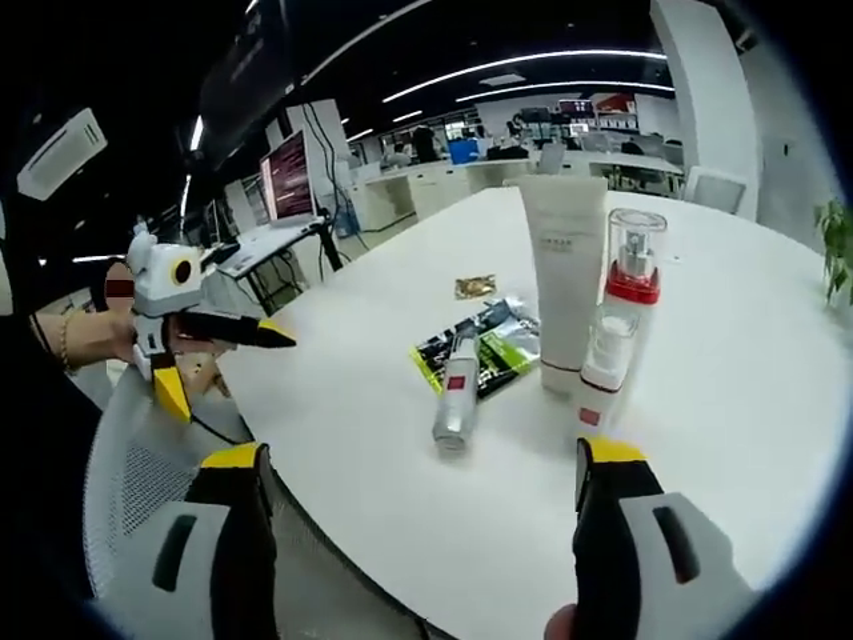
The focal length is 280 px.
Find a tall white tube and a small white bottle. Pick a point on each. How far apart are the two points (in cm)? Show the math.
Tall white tube: at (564, 206), depth ≈ 15.5 cm
Small white bottle: at (457, 403), depth ≈ 22.8 cm
Difference across the image ≈ 15.6 cm
Depth difference = 22.8 − 15.5 = 7.3 cm
Distance = √(difference across the image² + depth difference²) = √(15.6² + 7.3²) = 17.2 cm
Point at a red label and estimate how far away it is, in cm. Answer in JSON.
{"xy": [588, 416], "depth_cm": 15.8}
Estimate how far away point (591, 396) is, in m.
0.149
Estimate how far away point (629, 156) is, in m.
1.978
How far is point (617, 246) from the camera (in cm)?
13.8
